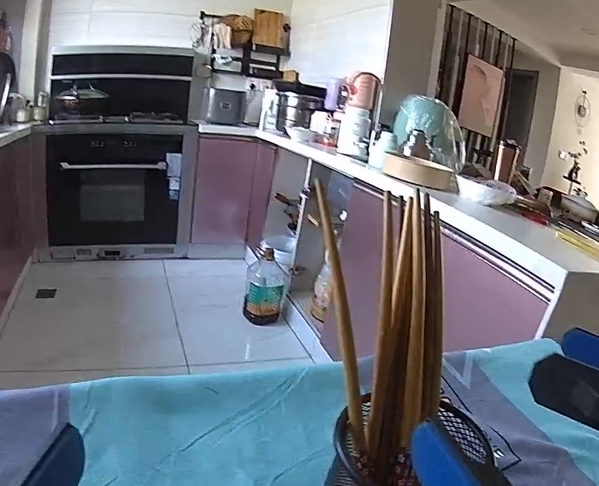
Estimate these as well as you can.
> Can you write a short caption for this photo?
Wooden chopsticks stand in a black mesh holder on a cloth-covered table, with a kitchen behind.
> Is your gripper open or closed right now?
It's open.
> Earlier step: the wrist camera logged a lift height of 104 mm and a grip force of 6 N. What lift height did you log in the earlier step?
The logged lift height was 104 mm.
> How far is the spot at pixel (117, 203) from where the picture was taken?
About 2.08 m.
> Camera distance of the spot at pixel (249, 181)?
Looks like 2.32 m.
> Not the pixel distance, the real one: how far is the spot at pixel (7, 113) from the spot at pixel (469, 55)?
3.45 m
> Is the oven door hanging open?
No, it's shut.
